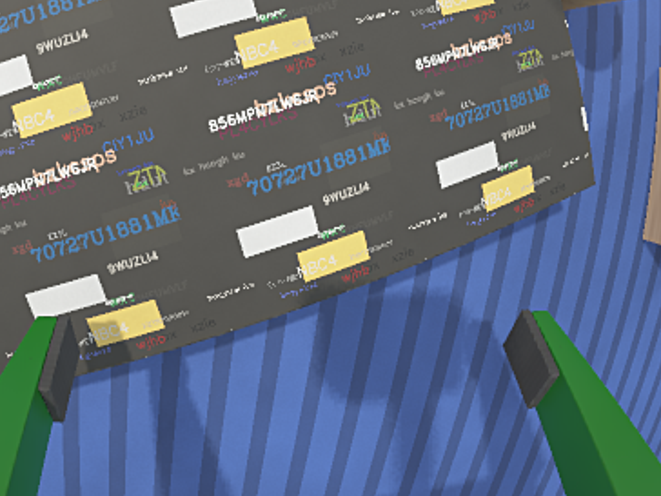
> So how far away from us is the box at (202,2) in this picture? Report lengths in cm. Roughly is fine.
11 centimetres
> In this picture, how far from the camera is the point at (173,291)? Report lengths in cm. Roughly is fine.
12 centimetres
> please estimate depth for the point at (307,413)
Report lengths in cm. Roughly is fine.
18 centimetres
